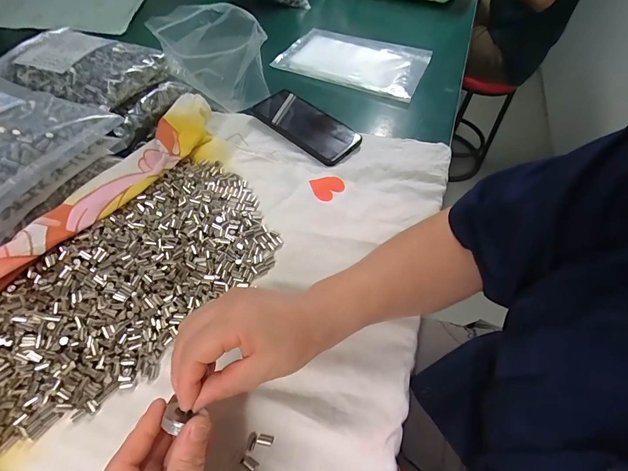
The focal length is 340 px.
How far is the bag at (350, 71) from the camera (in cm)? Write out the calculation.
Edge pixels: (293, 44), (421, 77)
Physical size across the line of sight ≈ 25.0 cm
Apparent size = √((421 − 293)² + (77 − 44)²) = 132 px
Depth = focal length × physical size ÷ apparent size = 340 × 25.0 ÷ 132 = 64.4 cm
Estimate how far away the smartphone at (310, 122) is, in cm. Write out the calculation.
Edge pixels: (265, 99), (349, 153)
Physical size across the line of sight ≈ 15.0 cm
Apparent size = √((349 − 265)² + (153 − 99)²) = 100 px
Depth = focal length × physical size ÷ apparent size = 340 × 15.0 ÷ 100 = 51.0 cm
